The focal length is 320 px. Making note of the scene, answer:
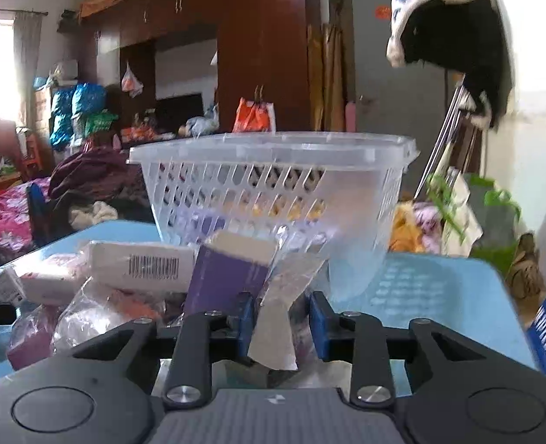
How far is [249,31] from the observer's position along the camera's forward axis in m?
2.232

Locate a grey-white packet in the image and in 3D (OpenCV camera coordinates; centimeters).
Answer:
[281,315], at (0.3, 3.5, 11.7)

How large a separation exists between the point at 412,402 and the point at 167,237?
1.104 feet

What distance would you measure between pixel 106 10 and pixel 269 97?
2.183 metres

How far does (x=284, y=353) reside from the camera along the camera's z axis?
111 mm

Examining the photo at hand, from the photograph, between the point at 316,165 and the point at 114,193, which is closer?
the point at 316,165

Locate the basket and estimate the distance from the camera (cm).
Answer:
(271, 194), 25.3 cm

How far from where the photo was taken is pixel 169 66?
2.987 meters

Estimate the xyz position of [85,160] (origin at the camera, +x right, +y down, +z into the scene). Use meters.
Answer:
(-0.863, -0.283, 1.290)

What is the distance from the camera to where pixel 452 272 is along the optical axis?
29.2 cm

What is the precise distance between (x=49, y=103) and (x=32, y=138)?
0.436m

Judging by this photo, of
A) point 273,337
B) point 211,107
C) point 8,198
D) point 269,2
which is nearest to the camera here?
point 273,337

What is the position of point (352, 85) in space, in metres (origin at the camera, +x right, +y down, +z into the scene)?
(0.651, -1.129, 2.455)

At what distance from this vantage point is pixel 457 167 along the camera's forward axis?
1455 mm

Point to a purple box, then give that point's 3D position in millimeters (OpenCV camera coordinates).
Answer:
(228,276), at (-21, 25, 149)

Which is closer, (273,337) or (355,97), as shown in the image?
(273,337)

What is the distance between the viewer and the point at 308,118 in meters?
2.332

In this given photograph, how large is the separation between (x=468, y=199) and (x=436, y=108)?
2026 mm

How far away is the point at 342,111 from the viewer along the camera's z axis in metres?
2.561

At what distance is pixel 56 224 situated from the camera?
0.908 metres
